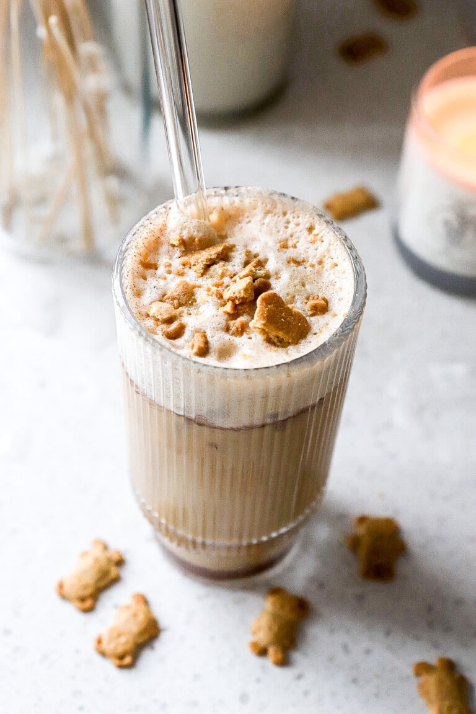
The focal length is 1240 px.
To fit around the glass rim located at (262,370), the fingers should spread 3 inches.
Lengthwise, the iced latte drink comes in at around 5 inches.
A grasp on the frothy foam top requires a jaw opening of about 3 inches.
